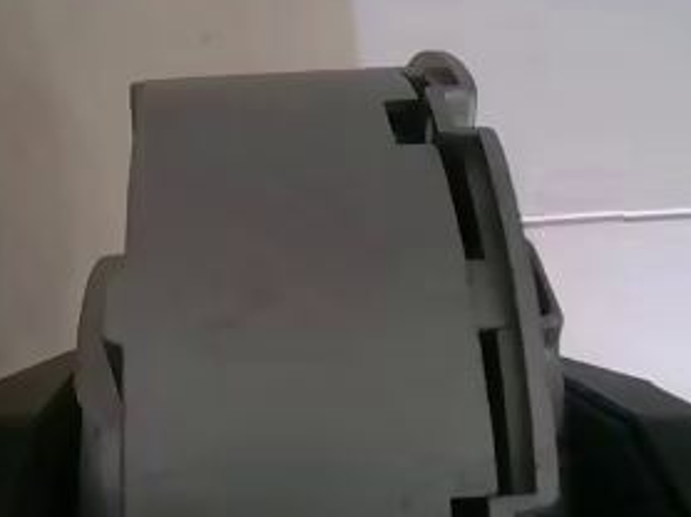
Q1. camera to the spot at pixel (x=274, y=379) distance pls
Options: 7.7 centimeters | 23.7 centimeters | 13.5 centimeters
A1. 7.7 centimeters

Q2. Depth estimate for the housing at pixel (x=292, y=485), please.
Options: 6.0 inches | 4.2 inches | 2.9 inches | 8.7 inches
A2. 2.9 inches

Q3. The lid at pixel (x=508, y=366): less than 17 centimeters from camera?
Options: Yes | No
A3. Yes

